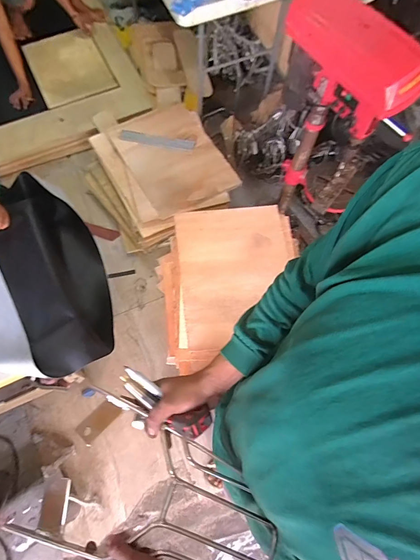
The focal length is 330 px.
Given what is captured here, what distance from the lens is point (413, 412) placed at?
19.5cm

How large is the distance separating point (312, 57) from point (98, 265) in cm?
93.6

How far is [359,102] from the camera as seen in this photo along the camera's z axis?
1.134 metres

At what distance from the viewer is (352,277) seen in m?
0.264

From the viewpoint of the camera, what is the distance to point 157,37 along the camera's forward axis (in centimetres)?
235.5

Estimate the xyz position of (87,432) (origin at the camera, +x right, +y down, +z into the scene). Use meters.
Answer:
(-0.201, 0.253, 0.489)

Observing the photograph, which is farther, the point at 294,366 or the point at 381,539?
the point at 294,366

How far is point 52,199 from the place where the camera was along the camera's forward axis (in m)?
1.107

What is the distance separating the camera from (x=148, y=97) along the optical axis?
220.1 centimetres

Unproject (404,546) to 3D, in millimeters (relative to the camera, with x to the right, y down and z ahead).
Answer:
(119, 165, 189)

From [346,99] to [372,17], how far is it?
189mm

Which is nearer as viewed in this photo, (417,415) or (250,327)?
(417,415)

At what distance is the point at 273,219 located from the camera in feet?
4.963

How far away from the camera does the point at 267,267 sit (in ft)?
4.649

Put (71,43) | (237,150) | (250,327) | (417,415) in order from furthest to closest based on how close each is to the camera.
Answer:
(71,43)
(237,150)
(250,327)
(417,415)

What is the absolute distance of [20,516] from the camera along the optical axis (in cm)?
105.7

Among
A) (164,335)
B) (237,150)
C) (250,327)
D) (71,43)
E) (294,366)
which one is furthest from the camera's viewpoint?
(71,43)

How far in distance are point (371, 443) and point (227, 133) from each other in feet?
6.384

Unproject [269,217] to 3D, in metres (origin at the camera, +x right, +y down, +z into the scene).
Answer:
(0.245, -0.245, 1.518)

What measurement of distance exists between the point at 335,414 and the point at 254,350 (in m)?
0.246

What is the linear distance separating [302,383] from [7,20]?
269.5cm

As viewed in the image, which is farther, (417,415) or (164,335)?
(164,335)

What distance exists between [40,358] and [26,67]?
2161mm
